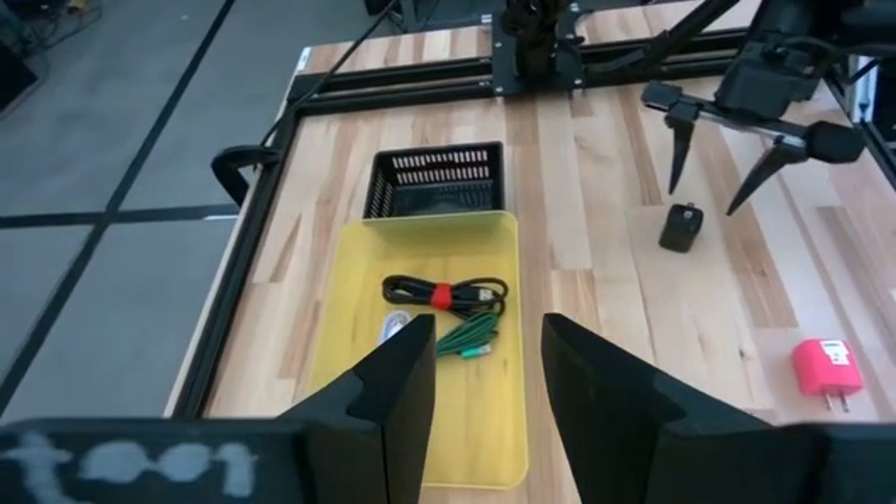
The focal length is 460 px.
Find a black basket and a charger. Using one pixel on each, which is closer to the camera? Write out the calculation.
Black basket: at (430, 181), depth ≈ 57.4 cm
Charger: at (829, 377), depth ≈ 35.8 cm
Comparison: 35.8 < 57.4
Closer to the camera: charger
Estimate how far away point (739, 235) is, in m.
0.47
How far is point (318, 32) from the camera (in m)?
2.52
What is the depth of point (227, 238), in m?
1.75
